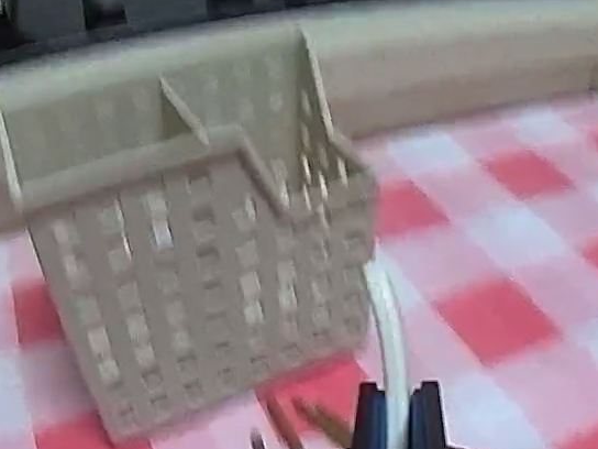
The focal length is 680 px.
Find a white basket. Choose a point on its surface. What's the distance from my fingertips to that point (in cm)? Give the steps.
Where the fingertips would meet: pixel (397, 416), depth: about 13.1 cm
White basket: pixel (197, 212), depth: about 24.2 cm
Forward = object depth - fingertip depth = 24.2 - 13.1 = 11.1 cm
Right of the fingertips: about -7.4 cm
Down from the fingertips: about -4.5 cm
Straight-line distance = sqrt(forward^2 + right^2 + down^2) = sqrt(11.1^2 + (-7.4)^2 + (-4.5)^2) = 14.1 cm
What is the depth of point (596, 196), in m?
0.49
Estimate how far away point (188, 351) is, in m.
0.28
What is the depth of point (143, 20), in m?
0.44
